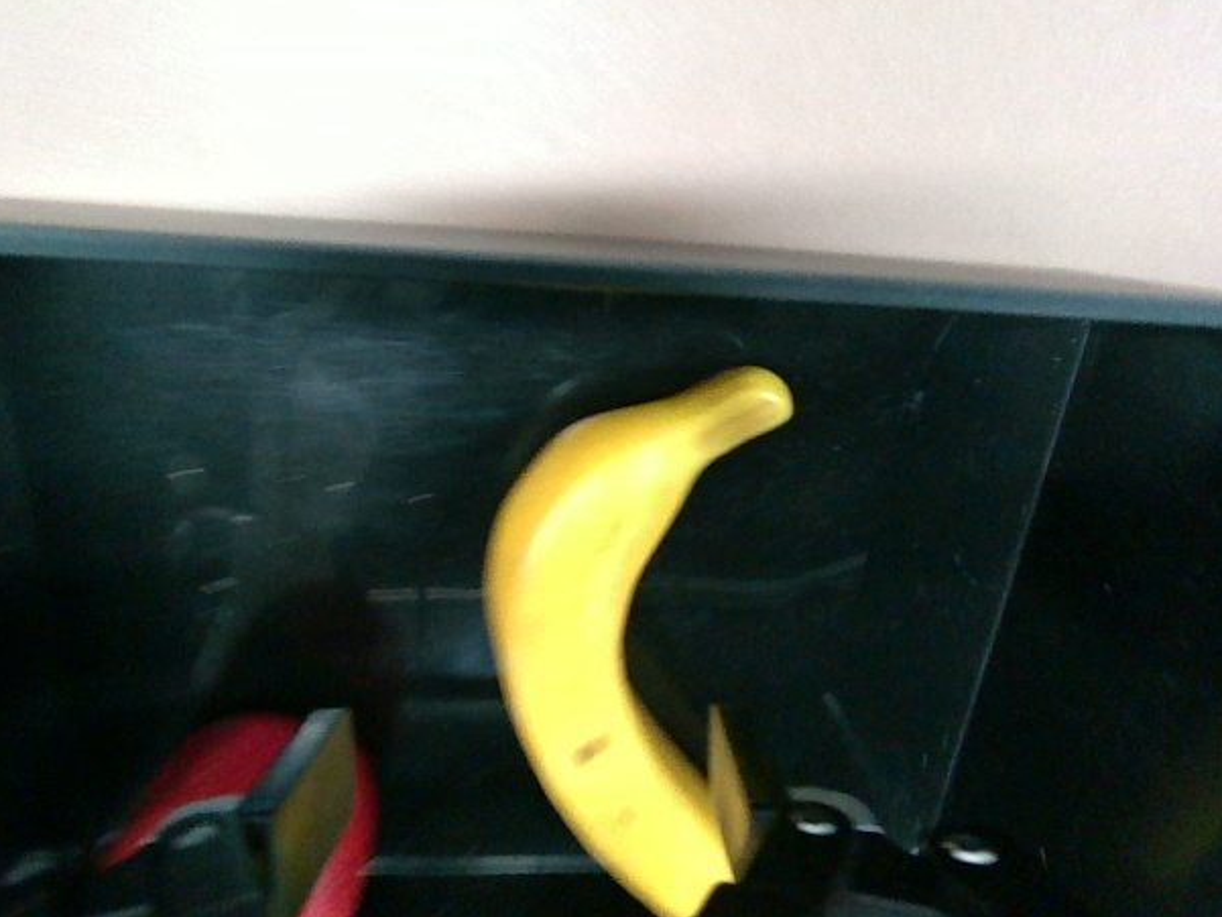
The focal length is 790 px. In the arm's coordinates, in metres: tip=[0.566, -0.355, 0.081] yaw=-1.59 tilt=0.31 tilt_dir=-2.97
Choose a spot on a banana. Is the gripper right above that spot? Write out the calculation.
Banana: at (584, 517)
Where the gripper would land: (533, 621)
Error right in the image ≈ 0.013 m
Error up in the image ≈ 0.028 m
Image right, in the arm's axes = (cos(yaw), sin(yaw)) = (cos(-1.59), sin(-1.59)) = (-0.019, -1.000)
Image up, in the arm's axes = (-sin(yaw), cos(yaw)) = (1.000, -0.019)
Move = error right × image right + error up × image up = 0.013 × (-0.019, -1.000) + 0.028 × (1.000, -0.019) = (0.028, -0.014) m
New position = tip + move = (0.566, -0.355) + (0.028, -0.014) = (0.594, -0.369) m
Length of the move = √(0.028² + (-0.014)²) = 0.031 m
Lined up (within 0.02 m)? 0.031 ≥ 0.02, so no
